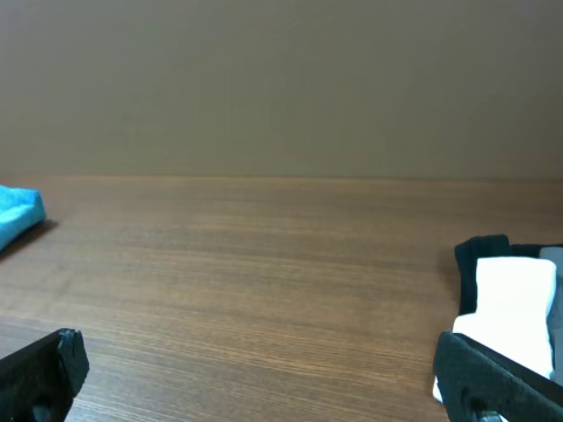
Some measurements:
how far away is the spot at (95,97) from the camera in this shot
In cm, please. Roughly is fine. Number only. 65
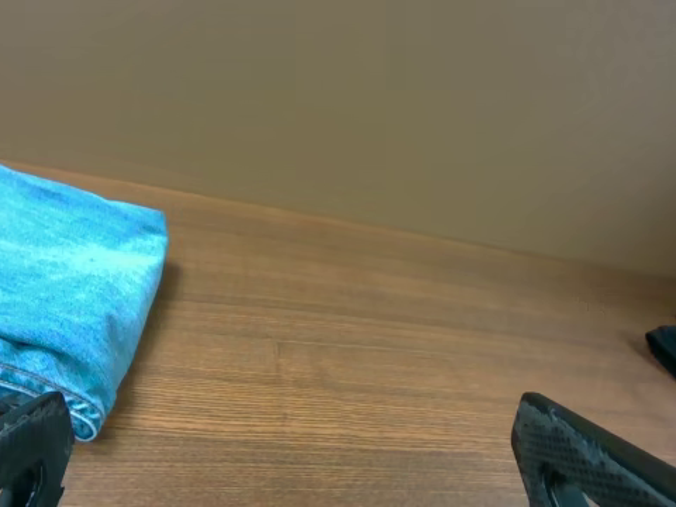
how far away is the spot at (126,476) from the camera in this shot
In cm, please. Roughly is fine. Number only. 24
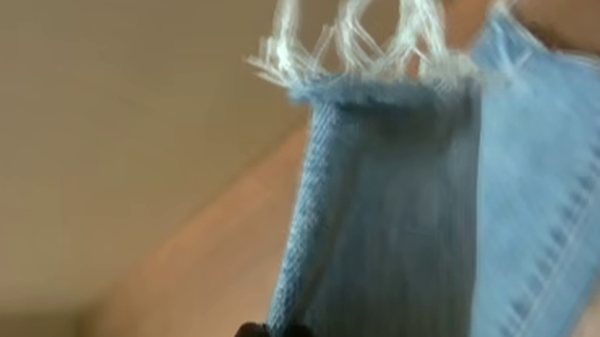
how far away is the spot at (542,135) from the camera in this shot
In cm, please. Roughly is fine. Number only. 30
